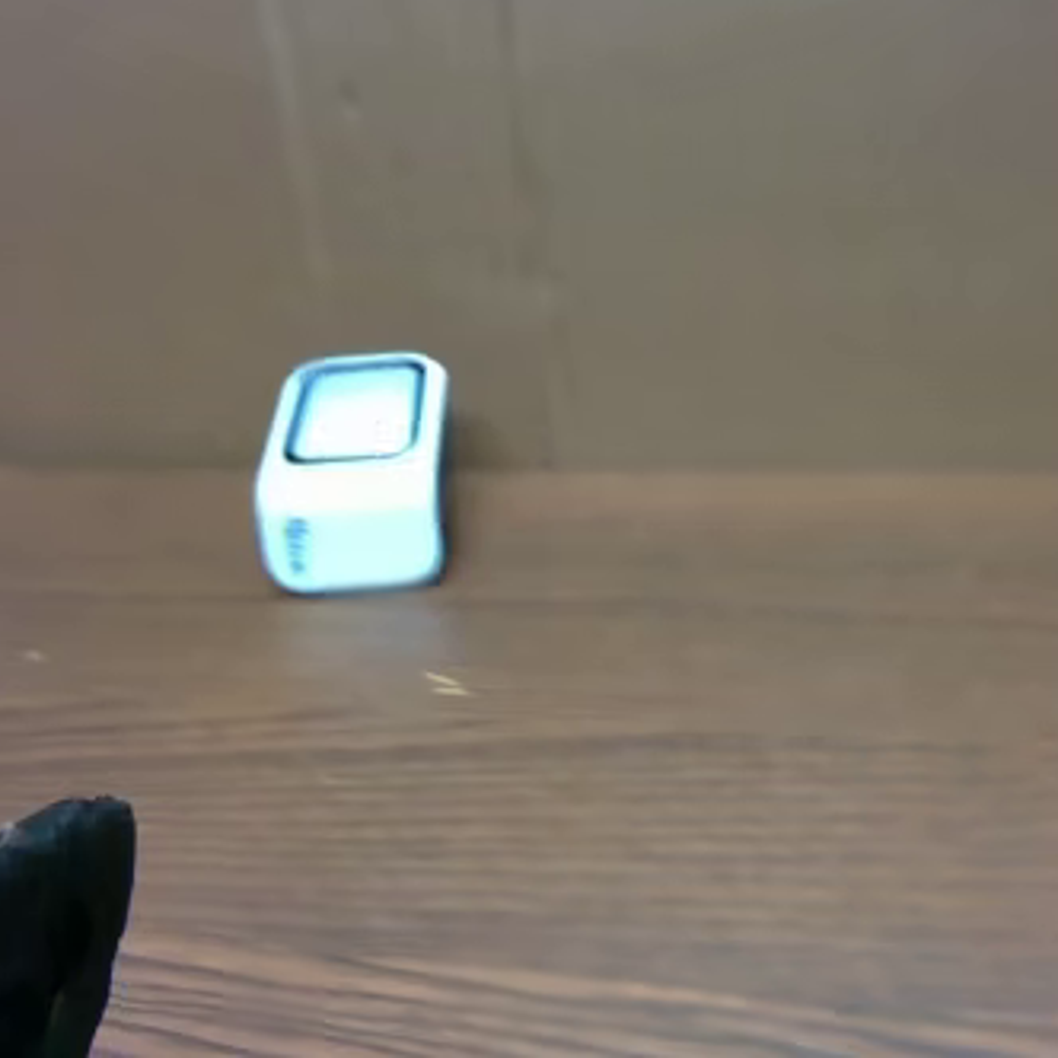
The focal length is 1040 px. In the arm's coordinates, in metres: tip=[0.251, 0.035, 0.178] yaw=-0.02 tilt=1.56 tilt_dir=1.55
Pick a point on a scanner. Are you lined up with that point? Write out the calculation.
Scanner: pixel (352, 476)
Going straight down, the gripper lands: below the picture
Offset right in the picture ≈ -0.150 m
Offset up in the picture ≈ 0.401 m
Picture right, in the arm's axes = (cos(yaw), sin(yaw)) = (cos(-0.02), sin(-0.02)) = (1.000, -0.020)
Picture up, in the arm's axes = (-sin(yaw), cos(yaw)) = (0.020, 1.000)
Move = offset right × picture right + offset up × picture up = -0.150 × (1.000, -0.020) + 0.401 × (0.020, 1.000) = (-0.142, 0.404) m
New position = tip + move = (0.251, 0.035) + (-0.142, 0.404) = (0.109, 0.439) m
Length of the move = √((-0.142)² + 0.404²) = 0.428 m
Lined up (within 0.02 m)? 0.428 ≥ 0.02, so no
